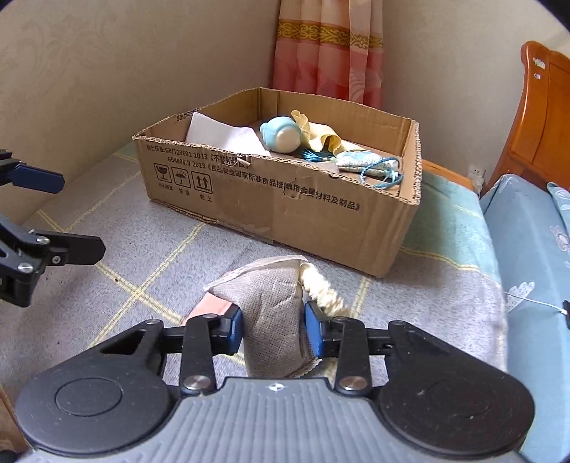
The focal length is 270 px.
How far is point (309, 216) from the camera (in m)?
0.191
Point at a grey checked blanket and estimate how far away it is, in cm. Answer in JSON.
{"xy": [143, 249], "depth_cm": 22.3}
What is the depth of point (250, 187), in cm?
19.6
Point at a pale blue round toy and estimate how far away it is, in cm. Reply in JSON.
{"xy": [280, 135], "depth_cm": 28.9}
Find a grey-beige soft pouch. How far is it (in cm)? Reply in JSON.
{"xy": [265, 303], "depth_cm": 12.6}
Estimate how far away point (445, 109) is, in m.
0.863
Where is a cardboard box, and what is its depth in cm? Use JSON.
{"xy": [285, 203], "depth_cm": 19.3}
